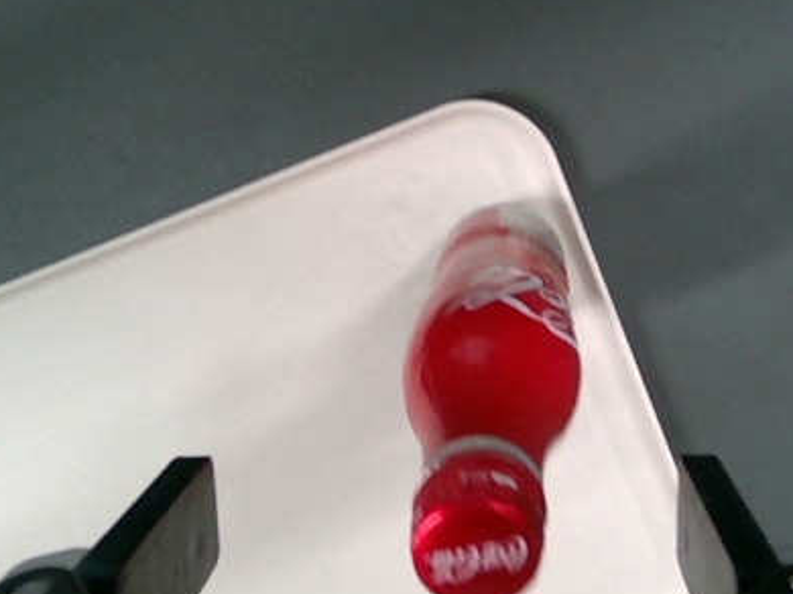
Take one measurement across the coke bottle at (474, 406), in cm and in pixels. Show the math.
Physical size ≈ 4.8 cm
Endpoints: (406, 391), (567, 428)
Size in pixels = √((567 - 406)² + (428 - 391)²) = 165 px
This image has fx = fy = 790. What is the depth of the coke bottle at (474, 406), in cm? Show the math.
Distance = focal length · physical size / size in pixels = 790 · 4.8 / 165 = 23.0 cm
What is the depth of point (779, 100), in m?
0.316
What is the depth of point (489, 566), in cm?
17.5
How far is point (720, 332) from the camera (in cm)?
33.7
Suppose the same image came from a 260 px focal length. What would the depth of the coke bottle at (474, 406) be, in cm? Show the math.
Distance = focal length · physical size / size in pixels = 260 · 4.8 / 165 = 7.6 cm
